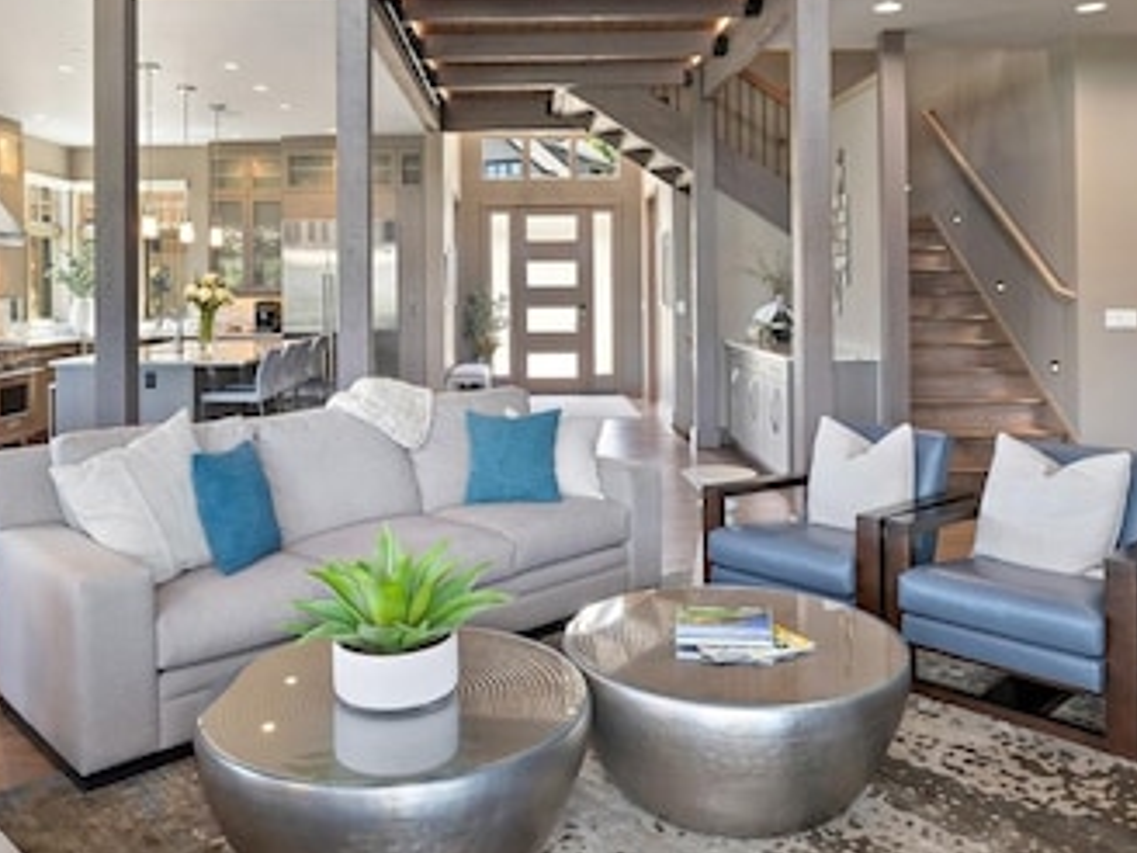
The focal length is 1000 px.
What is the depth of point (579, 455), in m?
4.14
